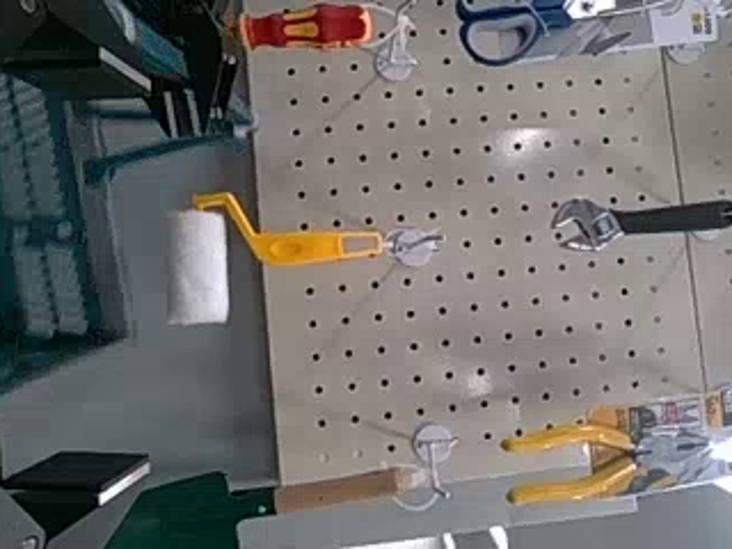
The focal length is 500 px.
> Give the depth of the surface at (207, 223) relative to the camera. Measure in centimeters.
35.4 centimeters.
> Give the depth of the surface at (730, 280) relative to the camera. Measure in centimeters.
45.2 centimeters.
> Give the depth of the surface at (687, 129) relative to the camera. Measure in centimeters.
46.1 centimeters.
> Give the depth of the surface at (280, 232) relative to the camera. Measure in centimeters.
44.5 centimeters.
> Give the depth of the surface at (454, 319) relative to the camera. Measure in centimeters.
44.2 centimeters.
